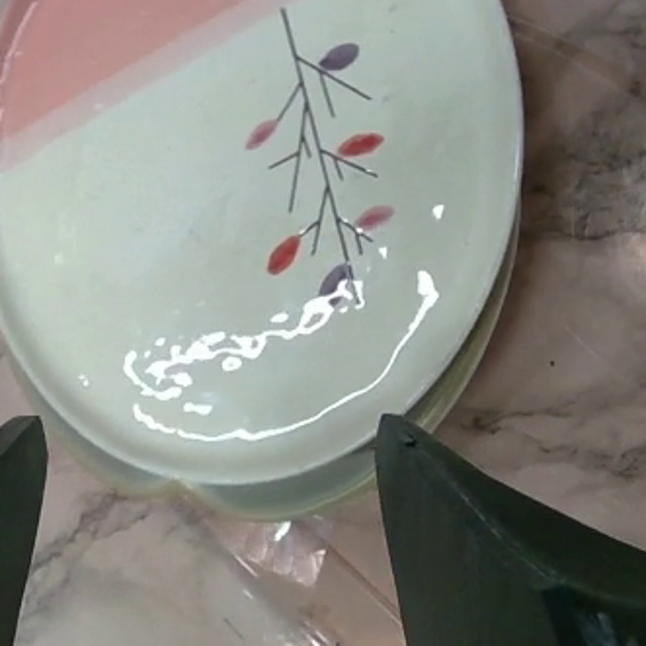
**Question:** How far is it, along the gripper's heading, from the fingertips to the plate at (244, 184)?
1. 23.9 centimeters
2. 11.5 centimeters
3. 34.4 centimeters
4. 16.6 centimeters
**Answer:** 2

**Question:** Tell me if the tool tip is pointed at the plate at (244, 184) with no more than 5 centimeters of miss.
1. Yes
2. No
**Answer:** 1

